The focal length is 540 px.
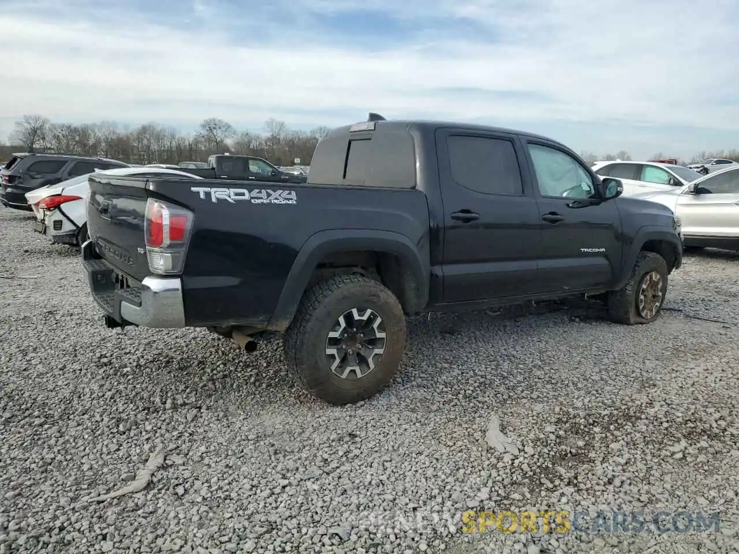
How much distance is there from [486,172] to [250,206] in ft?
6.78

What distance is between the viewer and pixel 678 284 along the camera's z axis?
25.2 feet

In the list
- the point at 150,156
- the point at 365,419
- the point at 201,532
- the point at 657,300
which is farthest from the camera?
the point at 150,156

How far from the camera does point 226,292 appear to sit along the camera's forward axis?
10.1ft

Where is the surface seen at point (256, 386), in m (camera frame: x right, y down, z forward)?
(-0.81, 0.79, 3.84)

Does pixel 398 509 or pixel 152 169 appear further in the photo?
pixel 152 169

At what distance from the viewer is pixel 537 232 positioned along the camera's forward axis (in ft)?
14.7

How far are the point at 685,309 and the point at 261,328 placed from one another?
17.1 ft

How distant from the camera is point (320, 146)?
5.04 m

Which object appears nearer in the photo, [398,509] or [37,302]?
[398,509]

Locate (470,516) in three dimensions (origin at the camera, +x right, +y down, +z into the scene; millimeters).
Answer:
(475, 1132, 2531)

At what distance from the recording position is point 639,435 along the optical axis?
3.25 m

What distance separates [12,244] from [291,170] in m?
25.9

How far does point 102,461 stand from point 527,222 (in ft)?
11.3

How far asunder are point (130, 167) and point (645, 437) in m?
12.1

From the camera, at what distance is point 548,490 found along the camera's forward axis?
2.73m

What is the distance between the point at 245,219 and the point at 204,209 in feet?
0.76

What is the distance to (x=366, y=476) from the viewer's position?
2.82 meters

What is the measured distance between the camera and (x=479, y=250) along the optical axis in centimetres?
412

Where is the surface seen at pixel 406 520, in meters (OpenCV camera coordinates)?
(0.17, 1.13, 2.49)

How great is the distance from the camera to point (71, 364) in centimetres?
412

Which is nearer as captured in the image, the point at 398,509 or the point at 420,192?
the point at 398,509

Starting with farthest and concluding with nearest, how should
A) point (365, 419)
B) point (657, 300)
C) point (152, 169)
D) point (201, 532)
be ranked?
point (152, 169)
point (657, 300)
point (365, 419)
point (201, 532)
